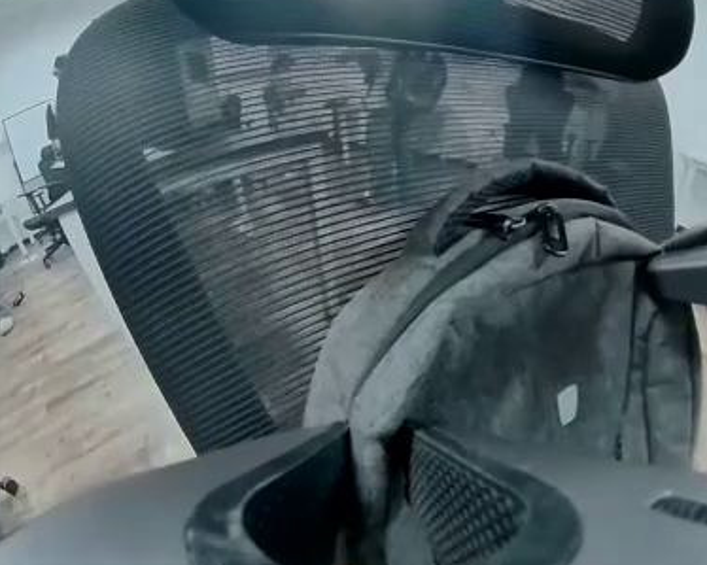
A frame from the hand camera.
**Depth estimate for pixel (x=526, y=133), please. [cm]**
Pixel (x=526, y=133) is at a depth of 16.5 cm.

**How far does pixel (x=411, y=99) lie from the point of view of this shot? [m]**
The distance between the lens and pixel (x=411, y=99) is 0.142 m.

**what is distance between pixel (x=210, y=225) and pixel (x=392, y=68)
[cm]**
The segment joining pixel (x=210, y=225) and pixel (x=392, y=68) has a length of 12.8 cm.

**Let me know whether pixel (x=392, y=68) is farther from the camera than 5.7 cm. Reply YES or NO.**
YES

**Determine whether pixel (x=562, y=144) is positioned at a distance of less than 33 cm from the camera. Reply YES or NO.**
YES

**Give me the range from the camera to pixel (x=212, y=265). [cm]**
Looking through the camera, pixel (x=212, y=265) is about 14.1 cm away.

